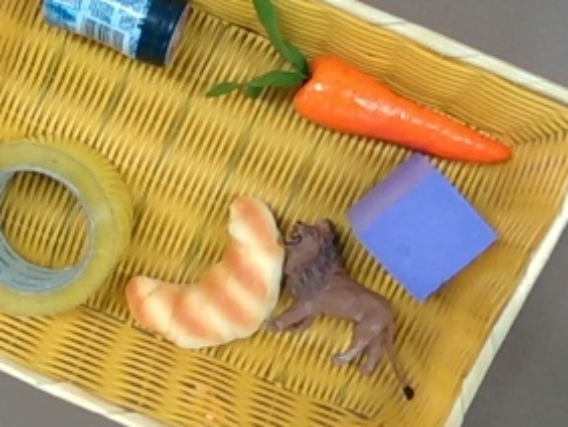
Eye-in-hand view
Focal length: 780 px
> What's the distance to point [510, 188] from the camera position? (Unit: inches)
About 20.3 inches
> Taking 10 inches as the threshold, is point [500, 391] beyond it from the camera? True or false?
True
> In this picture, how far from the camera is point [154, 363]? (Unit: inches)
About 20.4 inches
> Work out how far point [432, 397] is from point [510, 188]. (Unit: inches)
About 5.8 inches
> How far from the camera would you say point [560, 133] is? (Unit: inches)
About 19.1 inches
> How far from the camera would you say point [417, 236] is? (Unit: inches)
About 18.5 inches
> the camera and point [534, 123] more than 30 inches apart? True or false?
False
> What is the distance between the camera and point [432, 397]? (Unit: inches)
About 20.0 inches
